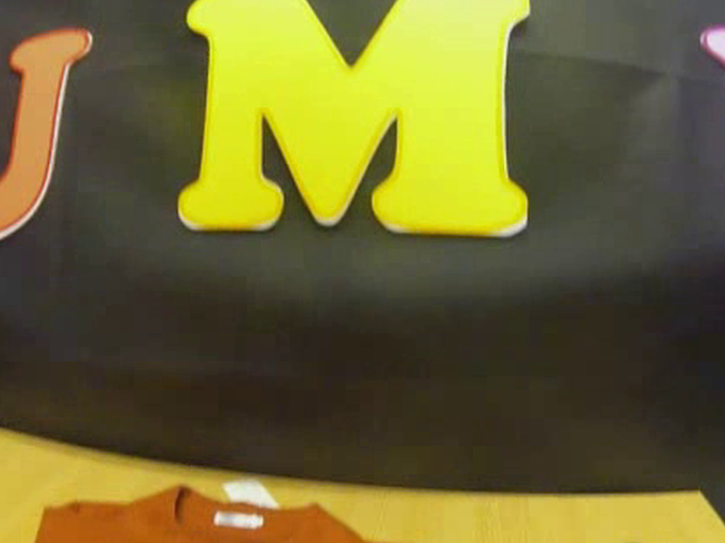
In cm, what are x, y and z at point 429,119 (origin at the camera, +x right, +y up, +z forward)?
(6.4, 17.1, 53.6)

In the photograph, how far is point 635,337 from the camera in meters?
0.551

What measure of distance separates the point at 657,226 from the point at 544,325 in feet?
0.550

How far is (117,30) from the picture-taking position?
1.892ft

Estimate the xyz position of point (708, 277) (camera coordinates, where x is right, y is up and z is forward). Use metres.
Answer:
(0.367, 0.002, 0.524)

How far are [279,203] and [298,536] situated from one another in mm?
396

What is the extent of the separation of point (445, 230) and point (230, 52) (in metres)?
0.315

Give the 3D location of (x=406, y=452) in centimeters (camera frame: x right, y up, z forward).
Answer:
(5.1, -24.2, 63.7)

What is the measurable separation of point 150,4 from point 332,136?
0.305 metres

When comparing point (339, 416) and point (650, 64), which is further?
point (339, 416)

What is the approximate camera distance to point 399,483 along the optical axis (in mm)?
659

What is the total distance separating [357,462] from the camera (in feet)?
2.140

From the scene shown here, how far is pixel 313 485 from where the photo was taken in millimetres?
666

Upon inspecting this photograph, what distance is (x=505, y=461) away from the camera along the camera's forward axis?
0.625 m

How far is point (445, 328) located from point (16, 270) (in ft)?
1.737

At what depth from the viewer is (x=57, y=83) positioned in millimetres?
591

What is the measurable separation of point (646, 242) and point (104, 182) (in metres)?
0.589

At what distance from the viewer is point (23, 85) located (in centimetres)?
59.5

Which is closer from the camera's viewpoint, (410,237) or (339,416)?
(410,237)

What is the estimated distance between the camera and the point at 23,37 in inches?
23.25

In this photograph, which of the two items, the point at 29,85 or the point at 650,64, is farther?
the point at 29,85
